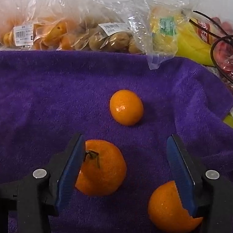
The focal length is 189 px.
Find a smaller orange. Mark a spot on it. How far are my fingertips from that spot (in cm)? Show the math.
Where the fingertips would meet: pixel (127, 141), depth ~ 12.9 cm
Smaller orange: pixel (126, 107), depth ~ 17.5 cm
Forward = object depth - fingertip depth = 17.5 - 12.9 = 4.6 cm
Right of the fingertips ~ -0.1 cm
Down from the fingertips ~ -2.0 cm
Straight-line distance = sqrt(forward**2 + right**2 + down**2) = sqrt(4.6**2 + (-0.1)**2 + (-2.0)**2) = 5.0 cm
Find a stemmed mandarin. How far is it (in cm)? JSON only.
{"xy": [100, 167], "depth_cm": 11.7}
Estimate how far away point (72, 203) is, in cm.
12.5
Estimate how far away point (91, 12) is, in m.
0.274
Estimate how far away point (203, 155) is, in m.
0.133
